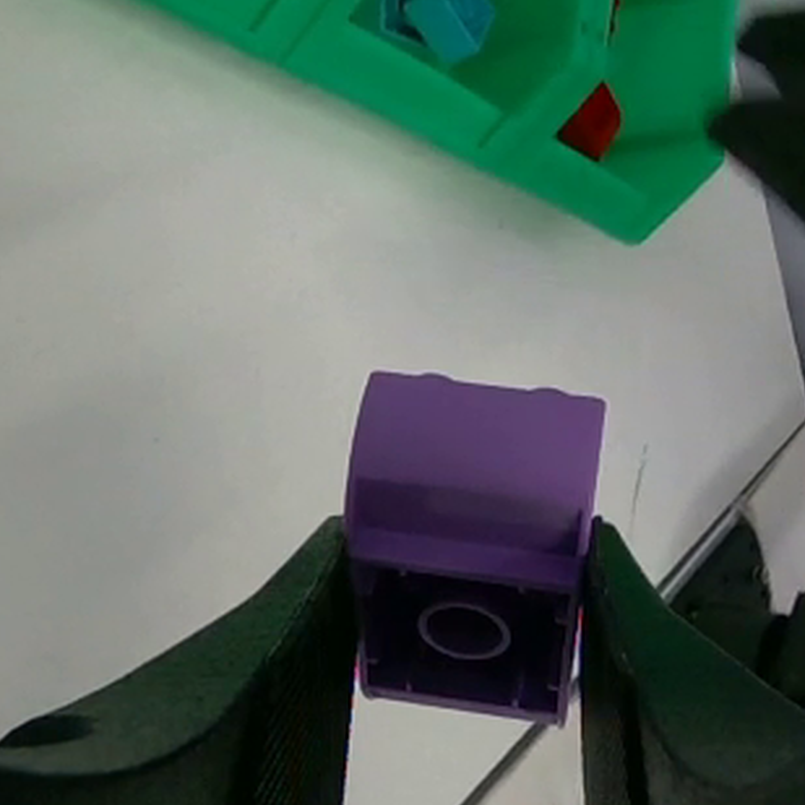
the blue brick at (449, 9) is the destination; in depth from the camera, the purple lego at (472, 478) goes farther
The way the purple lego at (472, 478) must go, vertically in the frame, to land at the blue brick at (449, 9) is up.
